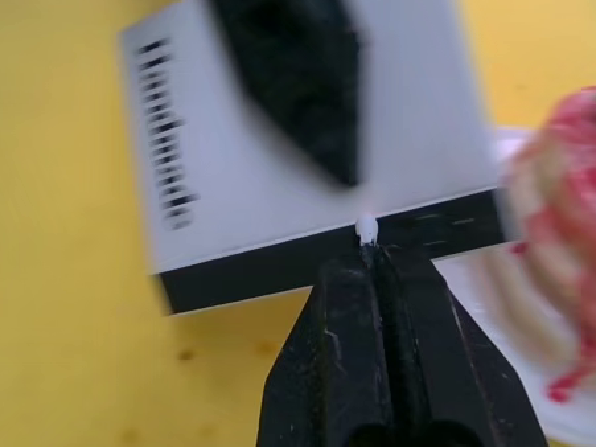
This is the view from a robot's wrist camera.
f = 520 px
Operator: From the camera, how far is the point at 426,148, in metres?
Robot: ~0.099 metres
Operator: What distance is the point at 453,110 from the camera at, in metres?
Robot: ~0.097 metres
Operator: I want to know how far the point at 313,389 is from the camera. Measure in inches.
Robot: ~2.5 inches
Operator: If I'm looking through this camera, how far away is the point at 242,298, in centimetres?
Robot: ~11.1 centimetres
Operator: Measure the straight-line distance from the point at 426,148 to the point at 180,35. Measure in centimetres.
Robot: ~6.2 centimetres
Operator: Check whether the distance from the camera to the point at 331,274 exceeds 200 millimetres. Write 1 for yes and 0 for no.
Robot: 0
